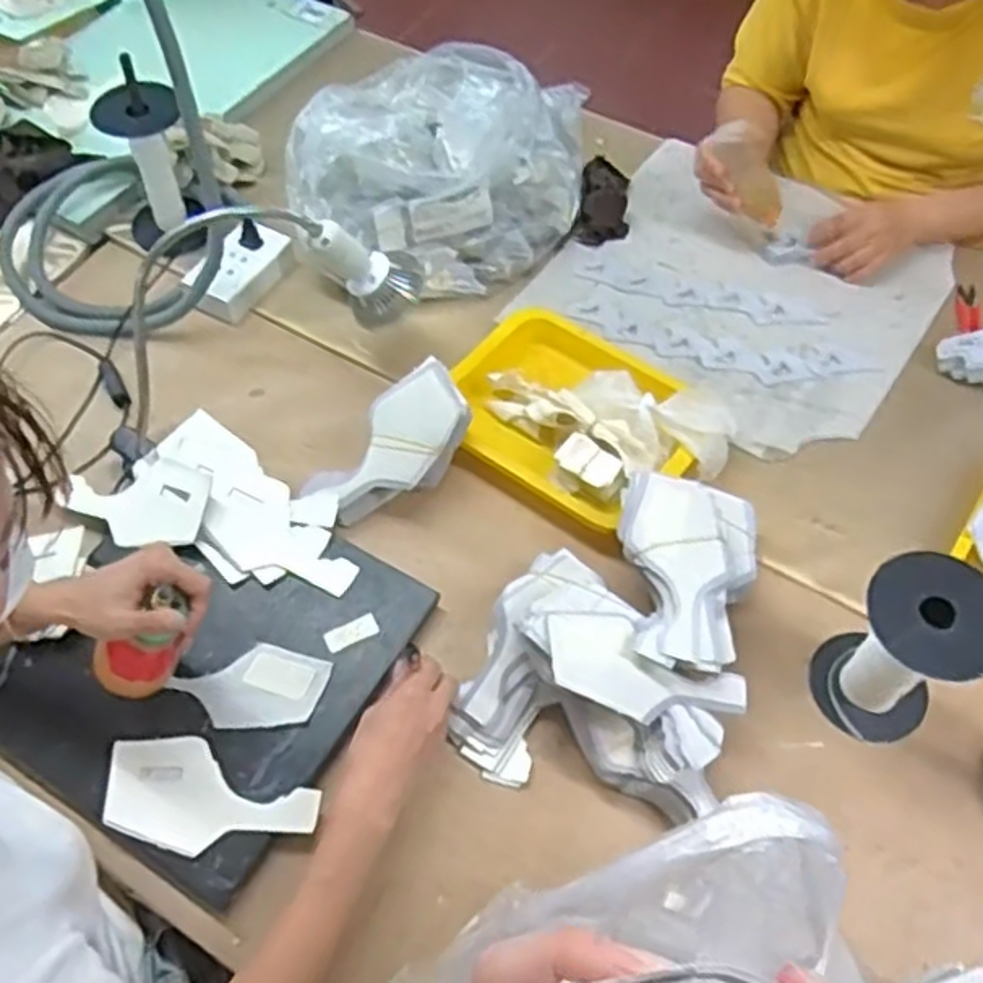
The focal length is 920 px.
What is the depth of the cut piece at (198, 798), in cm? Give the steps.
Opposite edges: (110, 754), (315, 829)
Real span ~ 17.5 cm
Apparent span = sqrt((315 - 110)**2 + (829 - 754)**2) = 218 px
Distance from the camera = focal length * real span / apparent span = 920 * 17.5 / 218 = 73.9 cm
